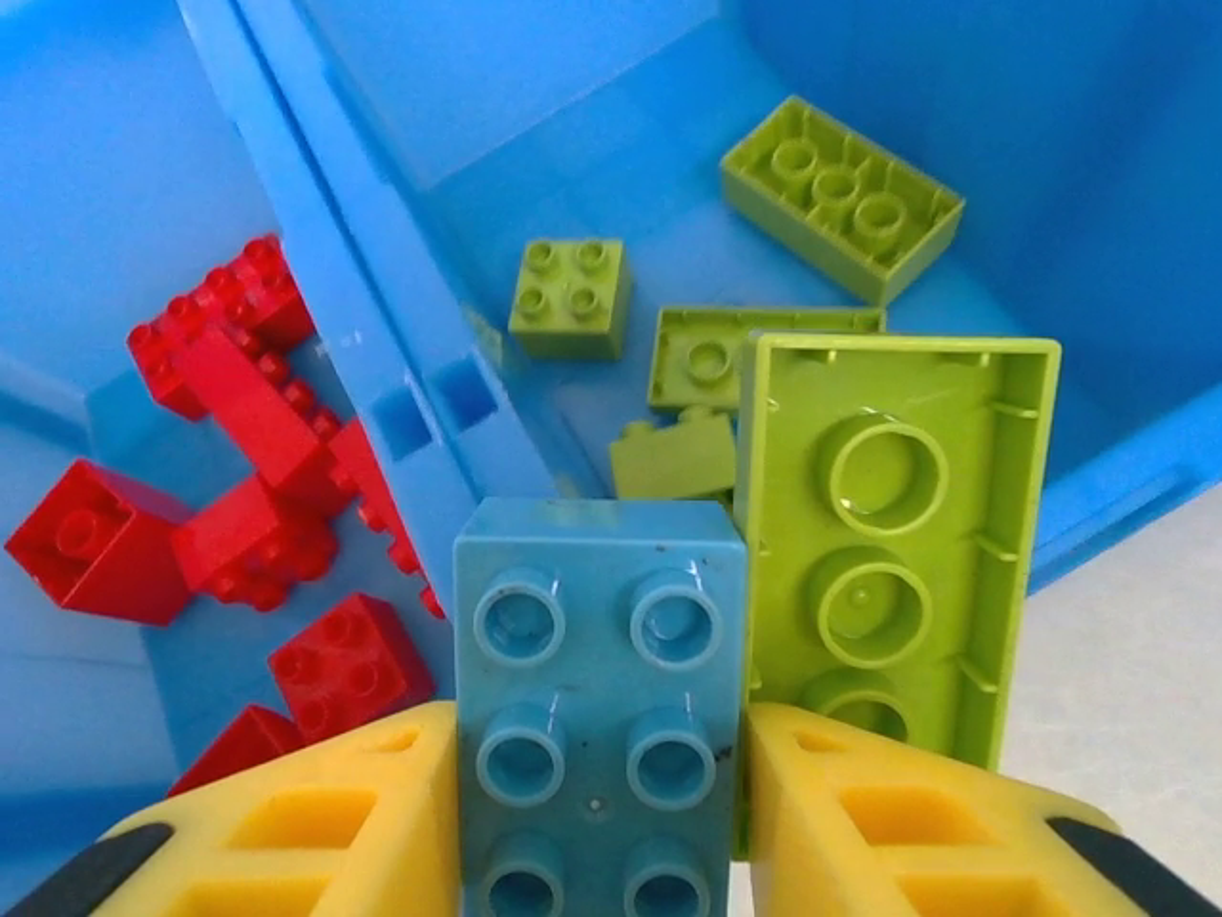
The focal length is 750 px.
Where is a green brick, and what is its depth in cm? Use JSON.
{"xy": [867, 218], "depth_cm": 21.3}
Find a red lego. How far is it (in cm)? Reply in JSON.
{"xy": [350, 669], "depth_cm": 19.7}
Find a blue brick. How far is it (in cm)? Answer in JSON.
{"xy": [600, 616], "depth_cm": 7.9}
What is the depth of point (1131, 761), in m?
0.17
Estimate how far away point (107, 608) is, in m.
0.21
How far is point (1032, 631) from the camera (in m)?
0.19
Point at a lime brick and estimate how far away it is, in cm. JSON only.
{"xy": [697, 348], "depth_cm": 21.6}
